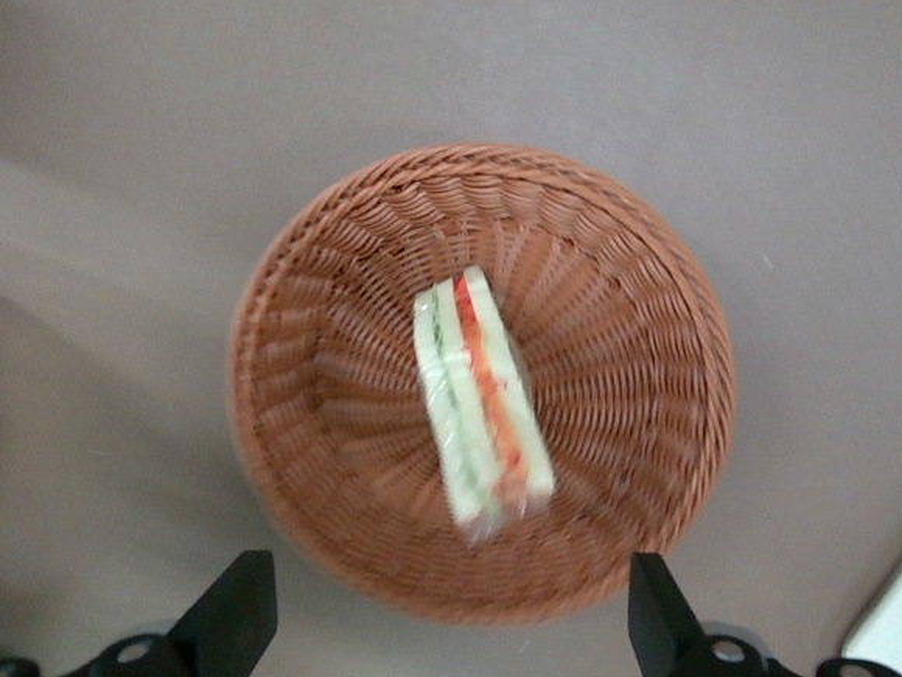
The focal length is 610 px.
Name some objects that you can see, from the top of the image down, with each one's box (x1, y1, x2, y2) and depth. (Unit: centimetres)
brown wicker basket: [230, 145, 734, 623], 37.6 cm
wrapped sandwich: [414, 266, 555, 542], 28.4 cm

